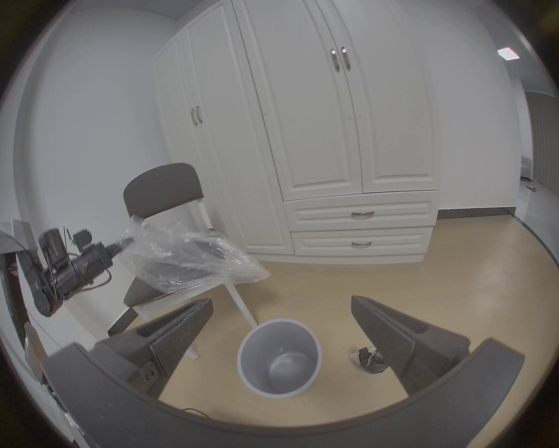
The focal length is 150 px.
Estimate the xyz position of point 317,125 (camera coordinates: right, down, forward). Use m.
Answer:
(0.162, -0.423, 0.570)

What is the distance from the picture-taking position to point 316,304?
686mm

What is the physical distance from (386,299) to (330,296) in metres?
0.277

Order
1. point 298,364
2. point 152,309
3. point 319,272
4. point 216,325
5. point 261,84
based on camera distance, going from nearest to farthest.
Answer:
point 152,309
point 298,364
point 261,84
point 216,325
point 319,272

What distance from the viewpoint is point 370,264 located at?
811 mm

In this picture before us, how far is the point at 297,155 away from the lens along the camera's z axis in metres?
0.663

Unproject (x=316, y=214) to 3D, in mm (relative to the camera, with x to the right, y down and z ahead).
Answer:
(189, -50, 766)

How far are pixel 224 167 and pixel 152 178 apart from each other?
0.391 metres

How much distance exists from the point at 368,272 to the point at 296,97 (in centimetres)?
95.7

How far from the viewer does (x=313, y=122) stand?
0.568m

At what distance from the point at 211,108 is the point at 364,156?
818 mm

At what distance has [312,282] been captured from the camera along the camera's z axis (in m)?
0.820

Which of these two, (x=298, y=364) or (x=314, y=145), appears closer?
(x=298, y=364)

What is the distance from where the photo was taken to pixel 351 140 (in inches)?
21.79

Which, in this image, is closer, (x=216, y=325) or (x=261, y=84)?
(x=261, y=84)

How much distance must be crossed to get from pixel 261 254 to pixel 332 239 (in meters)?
0.517

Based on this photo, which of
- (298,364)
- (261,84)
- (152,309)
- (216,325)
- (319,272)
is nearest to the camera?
(152,309)

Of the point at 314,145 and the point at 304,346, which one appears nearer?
the point at 304,346

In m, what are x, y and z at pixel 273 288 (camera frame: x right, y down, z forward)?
(-0.040, 0.376, 0.847)

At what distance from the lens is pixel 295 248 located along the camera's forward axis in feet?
3.062

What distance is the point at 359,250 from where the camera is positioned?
31.05 inches

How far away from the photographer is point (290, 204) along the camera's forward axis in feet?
2.589

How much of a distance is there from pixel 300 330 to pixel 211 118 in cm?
104.6
